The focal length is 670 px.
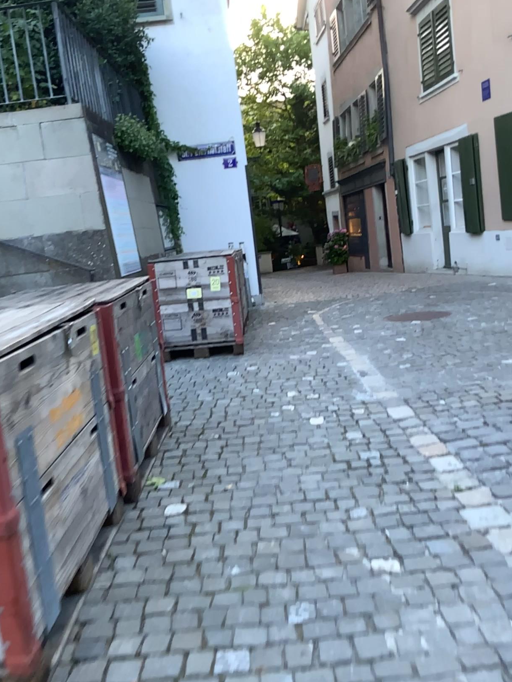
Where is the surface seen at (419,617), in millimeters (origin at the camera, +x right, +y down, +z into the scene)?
(490, 832, 2046)

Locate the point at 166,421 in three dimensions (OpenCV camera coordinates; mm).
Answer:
(-568, 513, 4251)

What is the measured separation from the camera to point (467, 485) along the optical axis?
9.57 feet

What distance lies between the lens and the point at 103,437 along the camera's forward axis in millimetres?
2798

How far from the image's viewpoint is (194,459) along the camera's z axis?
360cm

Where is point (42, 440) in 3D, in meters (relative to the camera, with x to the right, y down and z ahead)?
(-0.65, 0.31, 2.05)

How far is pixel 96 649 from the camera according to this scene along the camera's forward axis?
2038mm

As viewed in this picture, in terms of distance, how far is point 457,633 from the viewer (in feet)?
6.42

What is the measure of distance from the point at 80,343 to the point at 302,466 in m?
1.39

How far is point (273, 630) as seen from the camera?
2073 millimetres

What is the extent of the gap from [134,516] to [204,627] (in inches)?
36.4

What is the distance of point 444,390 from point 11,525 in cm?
322

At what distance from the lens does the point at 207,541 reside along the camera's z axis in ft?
8.77

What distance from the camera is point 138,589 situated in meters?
2.36

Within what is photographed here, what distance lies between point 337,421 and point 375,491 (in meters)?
1.04

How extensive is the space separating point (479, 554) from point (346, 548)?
0.47m

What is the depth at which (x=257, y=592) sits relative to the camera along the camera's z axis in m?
2.28
